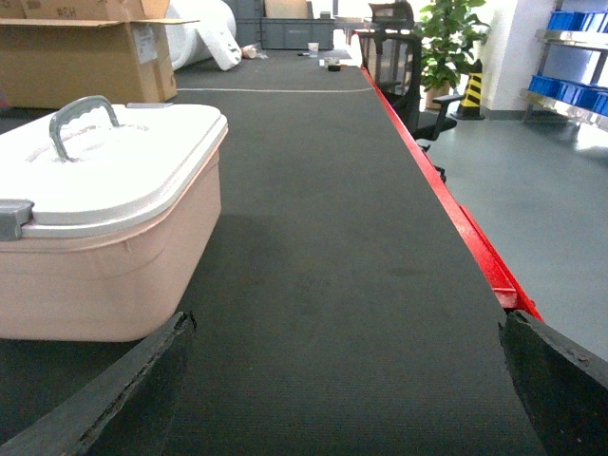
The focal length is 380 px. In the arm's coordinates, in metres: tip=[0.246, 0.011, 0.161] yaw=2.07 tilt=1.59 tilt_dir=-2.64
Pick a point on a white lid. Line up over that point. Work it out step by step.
White lid: at (129, 170)
Spot straight below the gripper: below the picture
Error right in the picture ≈ -0.169 m
Error up in the picture ≈ 0.236 m
Picture right, in the arm's axes = (cos(yaw), sin(yaw)) = (cos(2.07), sin(2.07)) = (-0.479, 0.878)
Picture up, in the arm's axes = (-sin(yaw), cos(yaw)) = (-0.878, -0.479)
Move = error right × picture right + error up × picture up = -0.169 × (-0.479, 0.878) + 0.236 × (-0.878, -0.479) = (-0.126, -0.261) m
New position = tip + move = (0.246, 0.011) + (-0.126, -0.261) = (0.120, -0.250) m
Distance to move = √((-0.126)² + (-0.261)²) = 0.290 m
Lined up before the move (within 0.02 m)? 0.290 ≥ 0.02, so no
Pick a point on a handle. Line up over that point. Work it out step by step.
Handle: at (85, 104)
Spot straight below the gripper: below the picture
Error right in the picture ≈ -0.246 m
Error up in the picture ≈ 0.326 m
Picture right, in the arm's axes = (cos(yaw), sin(yaw)) = (cos(2.07), sin(2.07)) = (-0.479, 0.878)
Picture up, in the arm's axes = (-sin(yaw), cos(yaw)) = (-0.878, -0.479)
Move = error right × picture right + error up × picture up = -0.246 × (-0.479, 0.878) + 0.326 × (-0.878, -0.479) = (-0.168, -0.372) m
New position = tip + move = (0.246, 0.011) + (-0.168, -0.372) = (0.078, -0.361) m
Distance to move = √((-0.168)² + (-0.372)²) = 0.408 m
Lined up before the move (within 0.02 m)? 0.408 ≥ 0.02, so no
